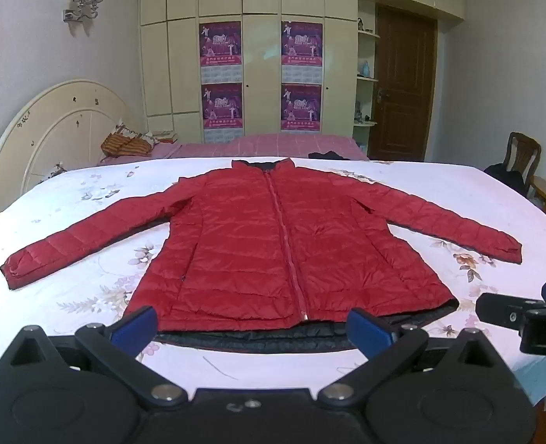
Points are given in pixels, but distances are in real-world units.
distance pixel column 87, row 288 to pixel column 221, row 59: 248.0 centimeters
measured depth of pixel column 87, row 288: 43.9 centimeters
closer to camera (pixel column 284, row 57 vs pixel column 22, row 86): pixel column 22, row 86
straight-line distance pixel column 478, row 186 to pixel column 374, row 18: 259.9 centimeters
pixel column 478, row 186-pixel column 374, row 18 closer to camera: pixel column 478, row 186
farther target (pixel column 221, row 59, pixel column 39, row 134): pixel column 221, row 59
